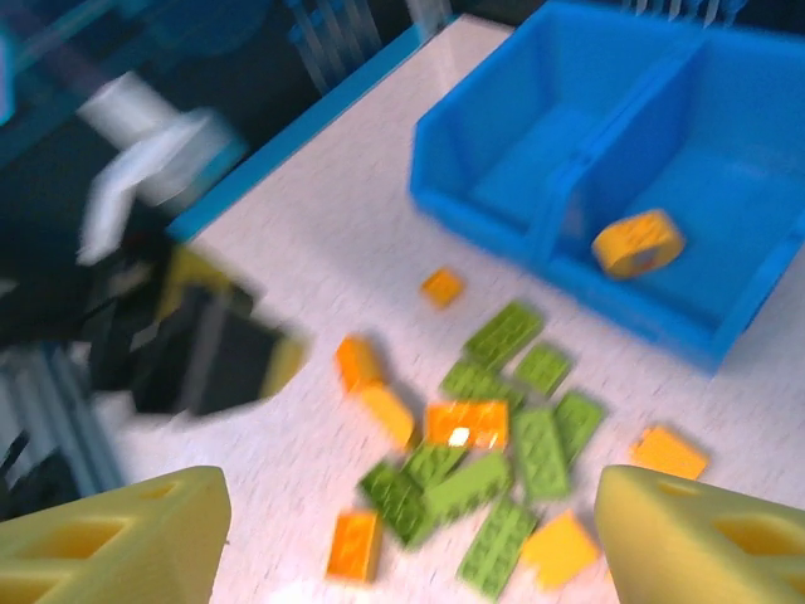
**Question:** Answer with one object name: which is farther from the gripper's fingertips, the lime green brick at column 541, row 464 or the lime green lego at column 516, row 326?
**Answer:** The lime green lego.

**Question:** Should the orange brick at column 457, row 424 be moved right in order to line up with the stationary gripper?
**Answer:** No.

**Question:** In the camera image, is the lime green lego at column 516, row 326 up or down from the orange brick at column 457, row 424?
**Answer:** Up.

